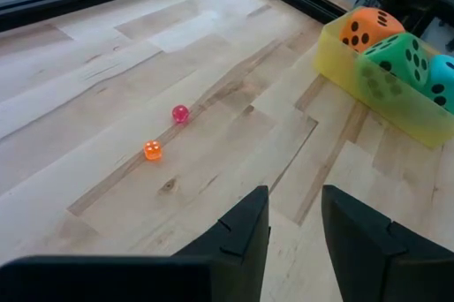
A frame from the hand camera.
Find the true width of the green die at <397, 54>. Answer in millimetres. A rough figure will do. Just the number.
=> 81
